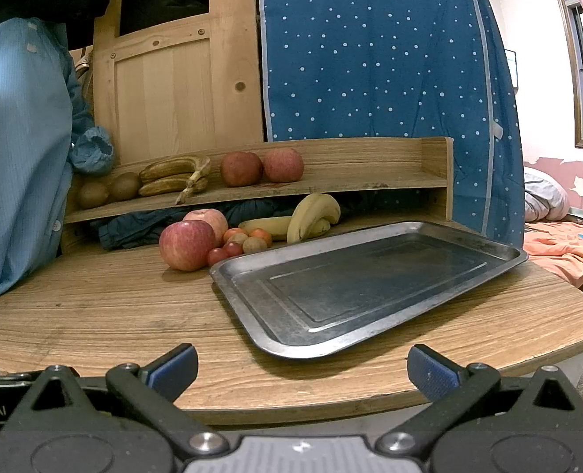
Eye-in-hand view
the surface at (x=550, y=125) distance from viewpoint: 2.080m
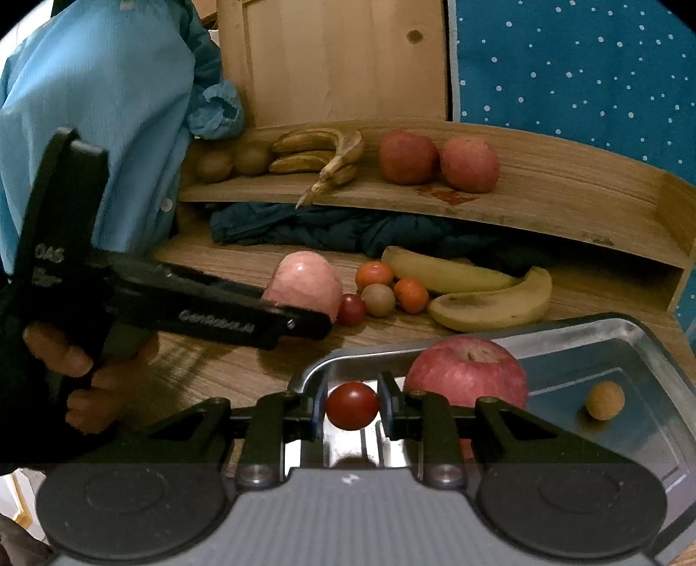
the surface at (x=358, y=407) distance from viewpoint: 0.126m
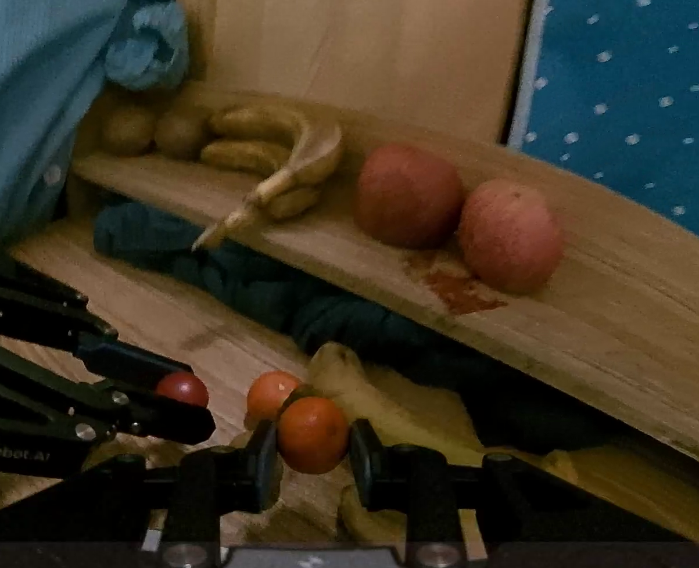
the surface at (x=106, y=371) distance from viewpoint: 0.161m
